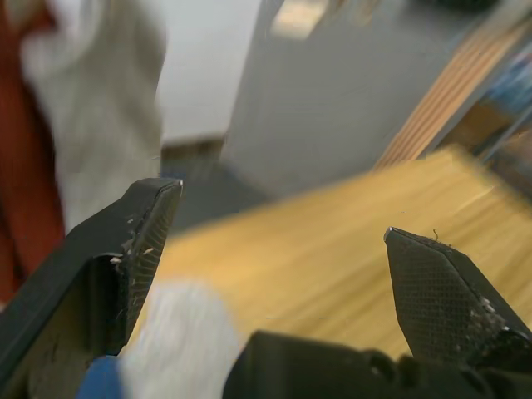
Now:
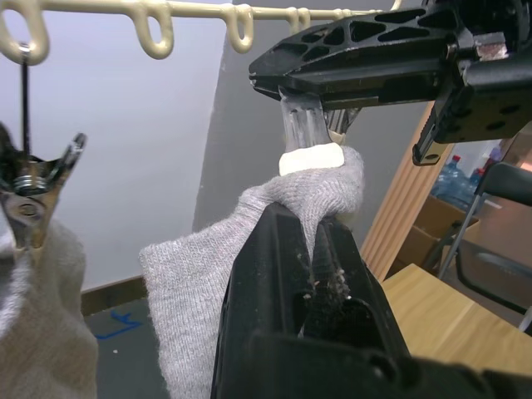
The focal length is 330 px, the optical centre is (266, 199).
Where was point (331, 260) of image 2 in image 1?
on the gripper
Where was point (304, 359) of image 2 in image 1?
on the gripper
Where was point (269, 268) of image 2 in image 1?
on the gripper
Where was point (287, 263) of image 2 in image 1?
on the gripper
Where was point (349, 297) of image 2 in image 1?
on the gripper
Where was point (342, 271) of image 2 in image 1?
on the gripper
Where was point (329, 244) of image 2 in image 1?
on the gripper
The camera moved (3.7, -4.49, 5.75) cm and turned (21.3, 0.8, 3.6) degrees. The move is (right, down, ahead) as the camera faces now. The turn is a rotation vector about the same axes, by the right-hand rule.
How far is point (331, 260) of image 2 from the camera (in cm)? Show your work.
Same point in image 1: it moves with the camera, so can't triangulate
Depth ≈ 7.2 cm
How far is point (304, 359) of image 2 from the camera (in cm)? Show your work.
Same point in image 1: it moves with the camera, so can't triangulate
Depth ≈ 4.5 cm
